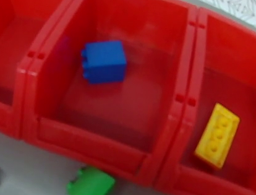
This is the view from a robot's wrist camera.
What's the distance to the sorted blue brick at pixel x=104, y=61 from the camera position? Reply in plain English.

It's 25.6 cm away.

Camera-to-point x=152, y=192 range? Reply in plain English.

I'd say 23.0 cm.

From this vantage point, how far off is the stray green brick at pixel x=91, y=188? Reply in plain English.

That's 19.8 cm.

